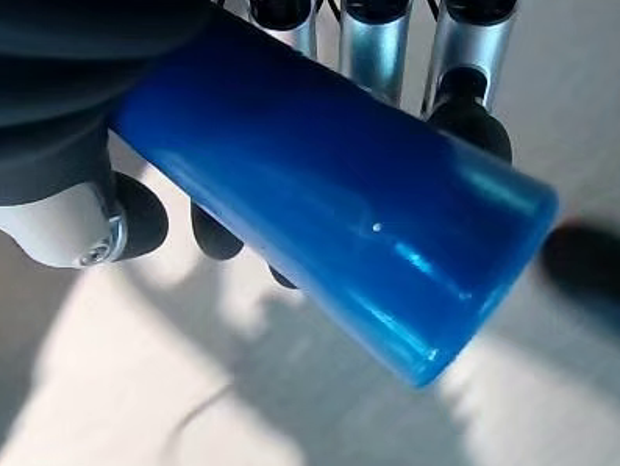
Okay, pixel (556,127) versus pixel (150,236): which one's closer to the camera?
Pixel (150,236).

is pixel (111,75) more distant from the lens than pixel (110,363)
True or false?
False.

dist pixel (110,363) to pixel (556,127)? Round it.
43 centimeters.

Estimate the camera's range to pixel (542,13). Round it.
40 centimeters.

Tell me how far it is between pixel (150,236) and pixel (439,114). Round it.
8 centimeters.

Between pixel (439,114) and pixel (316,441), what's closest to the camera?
Pixel (439,114).

